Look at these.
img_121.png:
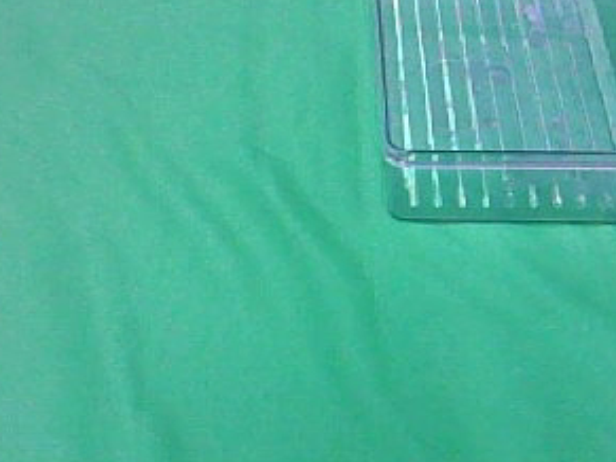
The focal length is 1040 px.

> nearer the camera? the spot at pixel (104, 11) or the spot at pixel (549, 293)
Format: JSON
{"answer": "spot at pixel (549, 293)"}
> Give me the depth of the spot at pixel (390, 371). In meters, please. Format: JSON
{"answer_m": 0.418}
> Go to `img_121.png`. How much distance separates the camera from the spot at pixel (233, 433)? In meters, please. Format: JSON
{"answer_m": 0.400}
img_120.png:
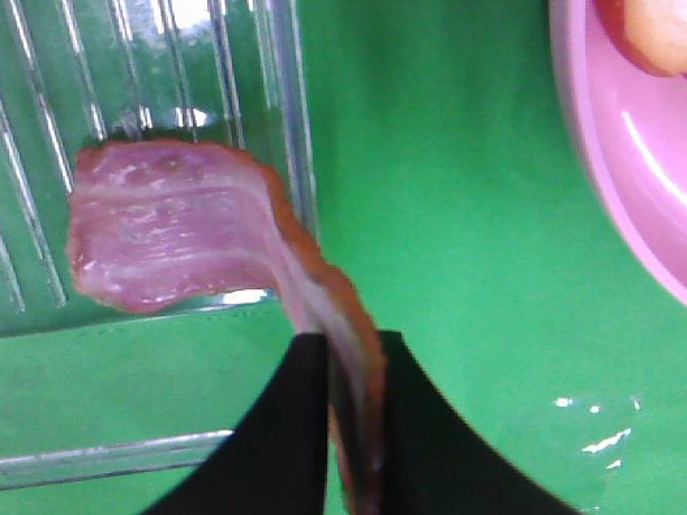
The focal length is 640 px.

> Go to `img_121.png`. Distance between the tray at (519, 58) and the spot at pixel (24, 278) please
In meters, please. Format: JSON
{"answer_m": 0.268}
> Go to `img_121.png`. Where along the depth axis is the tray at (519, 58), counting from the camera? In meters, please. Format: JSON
{"answer_m": 0.534}
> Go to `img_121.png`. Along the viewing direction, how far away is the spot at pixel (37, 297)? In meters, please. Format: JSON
{"answer_m": 0.436}
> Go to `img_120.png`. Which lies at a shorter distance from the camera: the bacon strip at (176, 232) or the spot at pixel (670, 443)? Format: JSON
{"answer": "bacon strip at (176, 232)"}
